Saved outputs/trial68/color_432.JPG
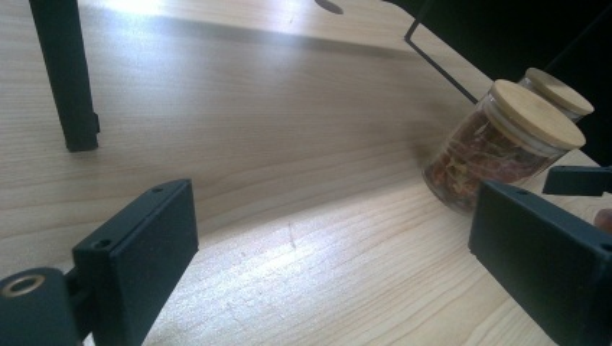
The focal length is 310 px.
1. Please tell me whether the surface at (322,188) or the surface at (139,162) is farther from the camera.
surface at (322,188)
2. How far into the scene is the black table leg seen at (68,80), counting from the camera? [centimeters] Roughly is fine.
10
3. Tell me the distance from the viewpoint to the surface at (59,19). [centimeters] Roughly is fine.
9
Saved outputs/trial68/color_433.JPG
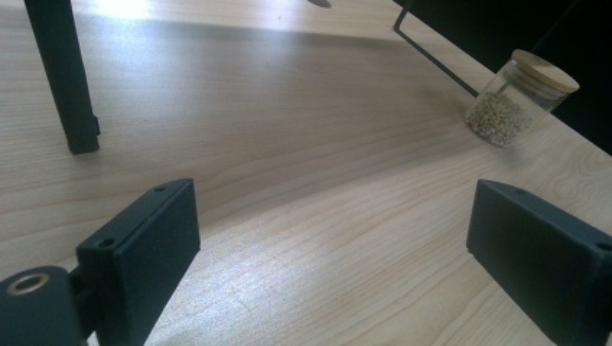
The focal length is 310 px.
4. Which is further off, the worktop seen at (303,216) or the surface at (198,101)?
surface at (198,101)
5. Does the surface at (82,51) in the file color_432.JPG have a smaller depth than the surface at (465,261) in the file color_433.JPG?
Yes
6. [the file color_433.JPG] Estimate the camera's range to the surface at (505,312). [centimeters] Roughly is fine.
14
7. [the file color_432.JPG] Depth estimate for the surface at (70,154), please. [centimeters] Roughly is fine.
12
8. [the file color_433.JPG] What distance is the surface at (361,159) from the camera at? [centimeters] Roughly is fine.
18
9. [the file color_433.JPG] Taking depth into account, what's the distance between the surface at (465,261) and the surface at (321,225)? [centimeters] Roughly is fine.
7
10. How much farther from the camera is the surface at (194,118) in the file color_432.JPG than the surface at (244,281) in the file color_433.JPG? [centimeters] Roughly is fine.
5
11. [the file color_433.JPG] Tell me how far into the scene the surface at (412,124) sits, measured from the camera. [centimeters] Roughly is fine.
24
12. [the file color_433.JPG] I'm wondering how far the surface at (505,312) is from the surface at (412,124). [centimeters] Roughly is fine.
14
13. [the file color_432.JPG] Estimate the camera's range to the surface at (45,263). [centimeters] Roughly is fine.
9
